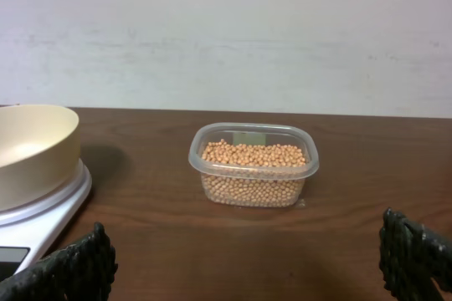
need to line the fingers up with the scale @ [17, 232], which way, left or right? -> Left.
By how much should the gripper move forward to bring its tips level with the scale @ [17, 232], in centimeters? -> 14.5 cm.
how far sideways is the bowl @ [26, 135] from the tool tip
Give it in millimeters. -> Left by 293 mm.
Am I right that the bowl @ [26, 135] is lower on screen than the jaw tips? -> No.
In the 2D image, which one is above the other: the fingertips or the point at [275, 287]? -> The fingertips.
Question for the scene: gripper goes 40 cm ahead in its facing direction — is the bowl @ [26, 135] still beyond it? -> No.
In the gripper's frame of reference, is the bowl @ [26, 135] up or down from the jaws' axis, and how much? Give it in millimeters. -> Down by 64 mm.
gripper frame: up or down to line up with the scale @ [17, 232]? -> Down.
